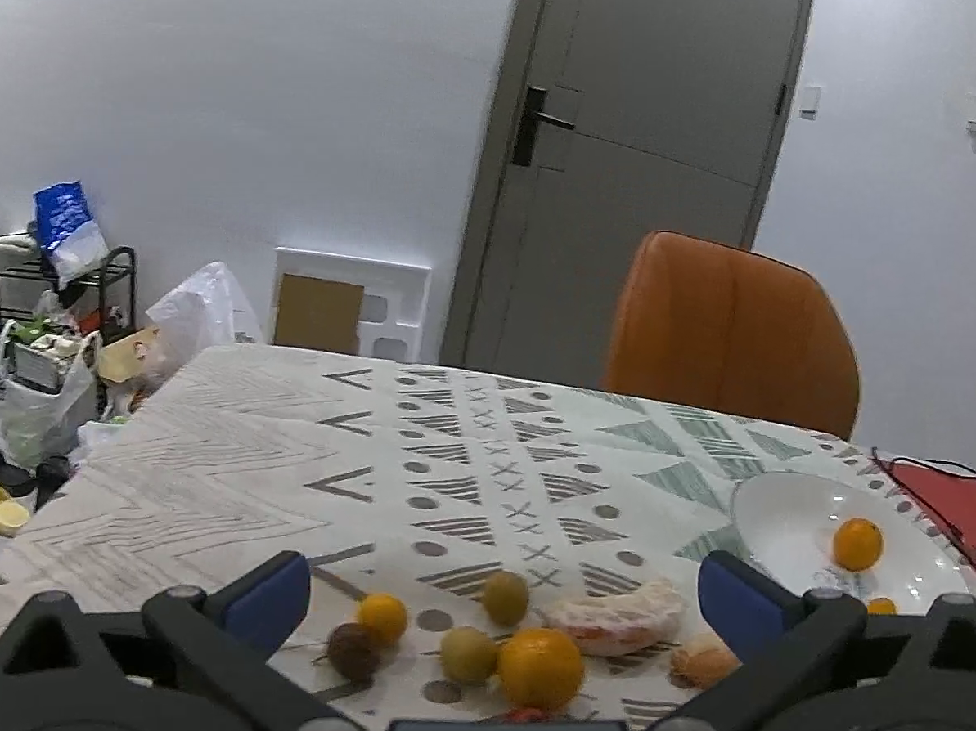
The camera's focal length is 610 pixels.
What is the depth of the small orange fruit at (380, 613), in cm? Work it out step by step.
Physical size ≈ 2.6 cm
Opposite edges: (365, 596), (401, 638)
Size in pixels = √((401 - 365)² + (638 - 596)²) = 55 px
Depth = focal length · physical size / size in pixels = 610 · 2.6 / 55 = 28.8 cm
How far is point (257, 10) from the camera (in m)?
1.331
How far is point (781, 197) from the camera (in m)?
1.648
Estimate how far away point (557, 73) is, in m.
1.525
